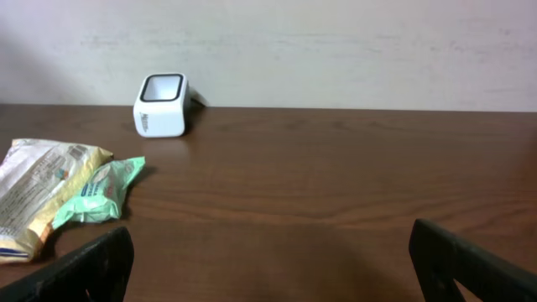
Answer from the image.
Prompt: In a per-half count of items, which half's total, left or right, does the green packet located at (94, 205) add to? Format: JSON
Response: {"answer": "left"}

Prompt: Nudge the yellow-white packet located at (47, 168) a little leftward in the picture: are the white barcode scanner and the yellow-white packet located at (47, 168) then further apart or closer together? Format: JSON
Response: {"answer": "further apart"}

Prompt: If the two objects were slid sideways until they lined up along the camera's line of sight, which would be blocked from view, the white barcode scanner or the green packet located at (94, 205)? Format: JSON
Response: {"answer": "the white barcode scanner"}

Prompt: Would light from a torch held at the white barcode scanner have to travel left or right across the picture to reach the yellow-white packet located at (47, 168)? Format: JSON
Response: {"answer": "left"}

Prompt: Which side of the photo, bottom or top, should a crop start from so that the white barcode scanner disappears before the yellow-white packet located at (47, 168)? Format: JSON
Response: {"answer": "top"}

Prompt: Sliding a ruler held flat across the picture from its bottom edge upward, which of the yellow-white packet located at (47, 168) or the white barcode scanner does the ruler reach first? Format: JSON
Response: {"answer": "the yellow-white packet"}

